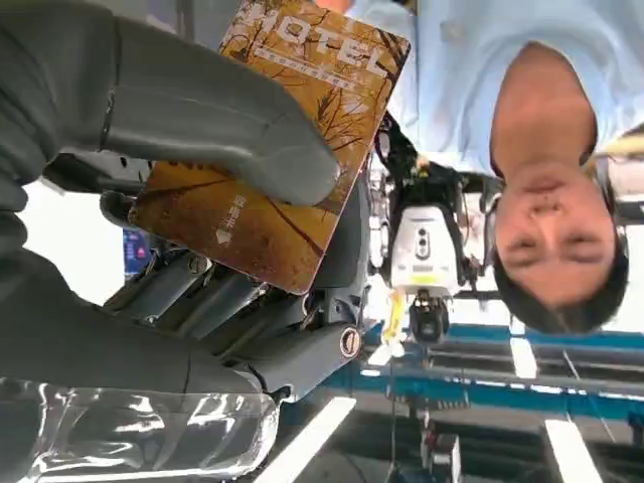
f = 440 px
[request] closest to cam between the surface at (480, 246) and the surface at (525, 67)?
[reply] The surface at (525, 67).
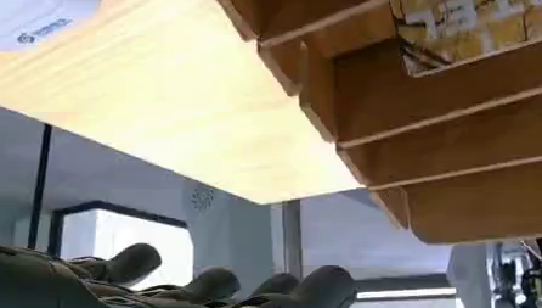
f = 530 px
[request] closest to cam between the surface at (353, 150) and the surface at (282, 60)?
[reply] The surface at (282, 60).
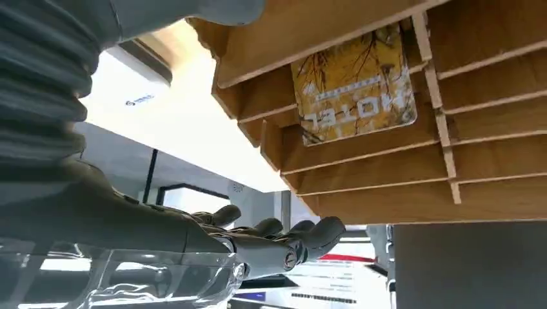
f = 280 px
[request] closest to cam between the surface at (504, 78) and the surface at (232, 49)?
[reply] The surface at (504, 78).
